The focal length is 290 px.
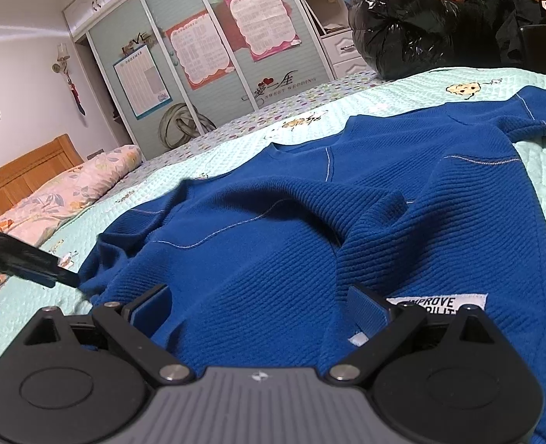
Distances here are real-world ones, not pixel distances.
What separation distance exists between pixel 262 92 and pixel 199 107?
588 mm

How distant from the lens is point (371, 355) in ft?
0.210

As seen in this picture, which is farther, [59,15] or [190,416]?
[59,15]

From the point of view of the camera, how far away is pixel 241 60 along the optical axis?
2.214 meters

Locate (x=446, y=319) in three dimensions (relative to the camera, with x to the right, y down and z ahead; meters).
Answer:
(0.057, 0.032, 0.080)

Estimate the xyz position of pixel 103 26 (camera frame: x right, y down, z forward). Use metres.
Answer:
(-1.654, -1.941, 2.050)

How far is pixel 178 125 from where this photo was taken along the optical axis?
8.295 feet

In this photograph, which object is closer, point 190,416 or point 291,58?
point 190,416

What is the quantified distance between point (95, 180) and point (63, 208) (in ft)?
1.012

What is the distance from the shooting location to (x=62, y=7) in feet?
5.981

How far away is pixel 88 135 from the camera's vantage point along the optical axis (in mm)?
2241

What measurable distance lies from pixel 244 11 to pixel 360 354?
104.38 inches

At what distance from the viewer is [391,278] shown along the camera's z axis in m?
0.148

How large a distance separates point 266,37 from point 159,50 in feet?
3.230

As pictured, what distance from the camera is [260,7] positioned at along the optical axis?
1971 mm

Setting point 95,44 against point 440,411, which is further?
point 95,44

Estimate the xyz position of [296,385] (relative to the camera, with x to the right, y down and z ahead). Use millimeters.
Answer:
(5, 34, 53)

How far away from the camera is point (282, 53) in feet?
7.077

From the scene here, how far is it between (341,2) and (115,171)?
2433 mm

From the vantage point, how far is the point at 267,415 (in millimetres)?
45

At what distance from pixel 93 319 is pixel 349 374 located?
0.249ft
